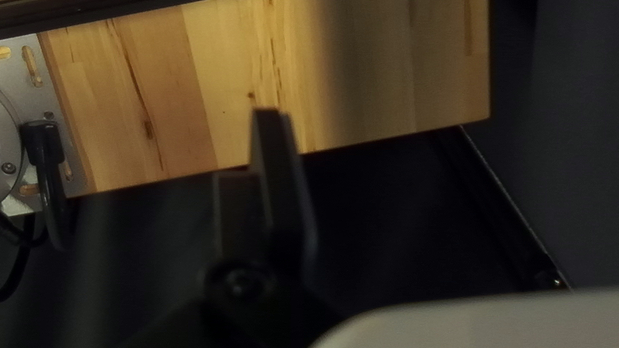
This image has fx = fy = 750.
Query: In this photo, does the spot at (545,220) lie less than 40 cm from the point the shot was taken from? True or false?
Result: false
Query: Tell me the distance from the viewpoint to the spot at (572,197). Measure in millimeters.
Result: about 640 mm
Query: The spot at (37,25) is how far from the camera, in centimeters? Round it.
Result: about 44 cm
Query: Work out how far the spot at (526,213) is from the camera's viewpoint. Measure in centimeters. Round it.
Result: about 72 cm
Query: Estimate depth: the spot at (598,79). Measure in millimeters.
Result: about 563 mm
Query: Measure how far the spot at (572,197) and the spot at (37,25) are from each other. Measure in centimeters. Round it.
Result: about 44 cm
